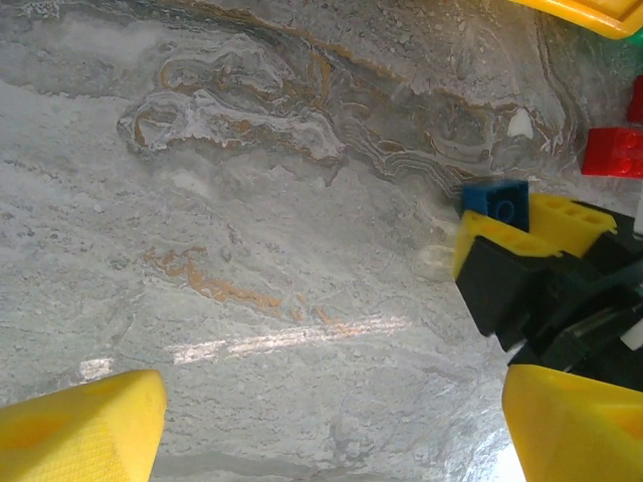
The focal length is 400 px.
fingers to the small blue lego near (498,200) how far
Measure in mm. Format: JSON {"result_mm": 180}
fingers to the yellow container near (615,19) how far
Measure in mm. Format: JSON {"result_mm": 249}
